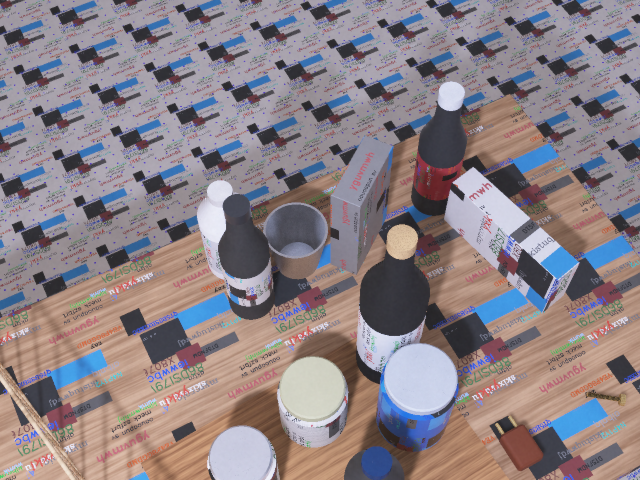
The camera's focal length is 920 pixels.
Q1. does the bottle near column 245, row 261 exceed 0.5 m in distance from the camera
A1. yes

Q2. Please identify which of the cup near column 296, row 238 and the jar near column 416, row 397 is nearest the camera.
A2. the jar

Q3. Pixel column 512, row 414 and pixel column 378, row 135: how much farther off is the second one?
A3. 1.259 m

